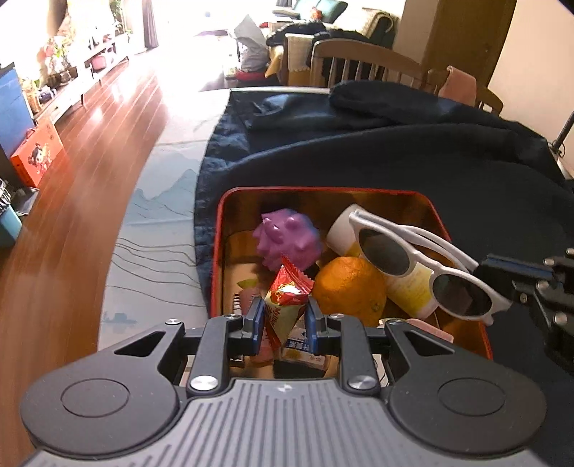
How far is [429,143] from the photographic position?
34.4cm

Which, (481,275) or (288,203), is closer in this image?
(481,275)

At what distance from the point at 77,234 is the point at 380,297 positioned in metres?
1.479

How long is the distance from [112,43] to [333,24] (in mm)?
2695

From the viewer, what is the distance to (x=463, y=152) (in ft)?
1.215

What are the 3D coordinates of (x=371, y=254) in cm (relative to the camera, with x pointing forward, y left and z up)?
(18.3, -5.9, -1.5)

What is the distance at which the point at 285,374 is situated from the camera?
0.163m

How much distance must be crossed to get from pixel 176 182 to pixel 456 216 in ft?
1.156

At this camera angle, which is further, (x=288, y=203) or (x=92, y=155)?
(x=92, y=155)

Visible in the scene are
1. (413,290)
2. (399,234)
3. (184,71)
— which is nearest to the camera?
(399,234)

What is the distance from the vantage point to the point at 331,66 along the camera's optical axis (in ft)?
2.850

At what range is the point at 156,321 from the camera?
0.194 metres

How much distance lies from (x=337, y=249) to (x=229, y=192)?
0.096 meters

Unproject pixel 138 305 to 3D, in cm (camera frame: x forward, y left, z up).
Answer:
(19.9, 12.6, -6.1)

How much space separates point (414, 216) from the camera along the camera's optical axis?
236 millimetres

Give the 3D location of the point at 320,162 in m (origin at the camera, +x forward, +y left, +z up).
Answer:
(0.299, -0.039, 0.081)

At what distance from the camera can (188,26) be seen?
9.833 feet

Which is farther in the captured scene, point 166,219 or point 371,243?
point 166,219

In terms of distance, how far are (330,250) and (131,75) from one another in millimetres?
3558

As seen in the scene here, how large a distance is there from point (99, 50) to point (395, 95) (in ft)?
11.426

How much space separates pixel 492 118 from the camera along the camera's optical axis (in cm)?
41.0

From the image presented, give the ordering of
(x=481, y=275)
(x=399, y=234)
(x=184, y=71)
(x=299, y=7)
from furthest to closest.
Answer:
(x=299, y=7), (x=184, y=71), (x=399, y=234), (x=481, y=275)

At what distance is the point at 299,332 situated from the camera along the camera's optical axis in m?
0.174
